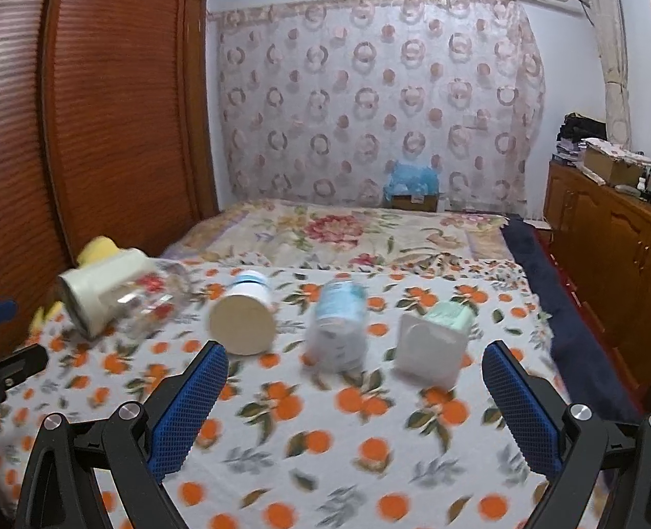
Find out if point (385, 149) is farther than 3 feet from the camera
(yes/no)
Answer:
yes
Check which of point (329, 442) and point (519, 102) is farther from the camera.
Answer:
point (519, 102)
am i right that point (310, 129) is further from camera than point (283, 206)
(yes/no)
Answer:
yes
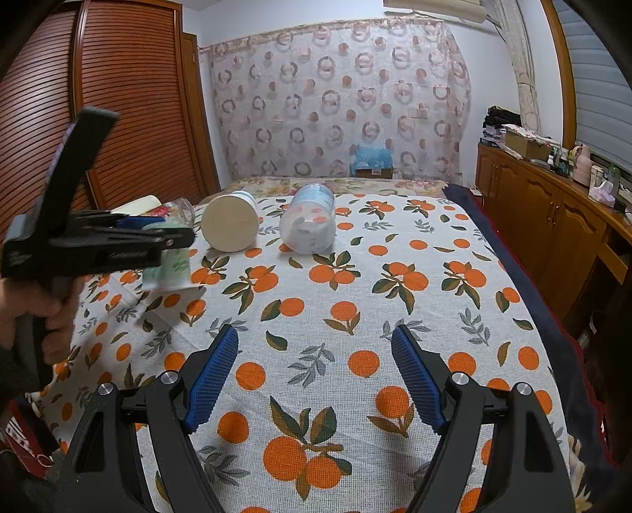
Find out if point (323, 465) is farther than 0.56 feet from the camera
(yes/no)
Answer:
no
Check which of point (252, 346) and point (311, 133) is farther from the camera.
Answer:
point (311, 133)
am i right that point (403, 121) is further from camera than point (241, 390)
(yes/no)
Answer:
yes
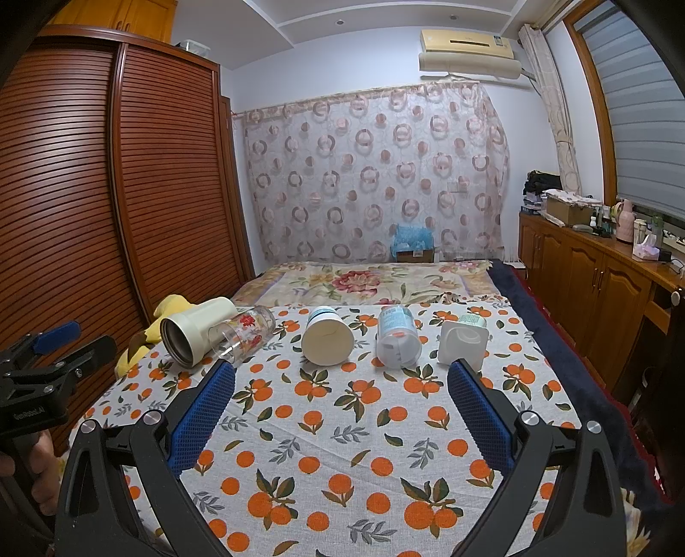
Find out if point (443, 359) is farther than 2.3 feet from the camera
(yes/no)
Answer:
no
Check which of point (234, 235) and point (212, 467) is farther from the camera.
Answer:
point (234, 235)
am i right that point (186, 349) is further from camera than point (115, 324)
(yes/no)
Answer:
no
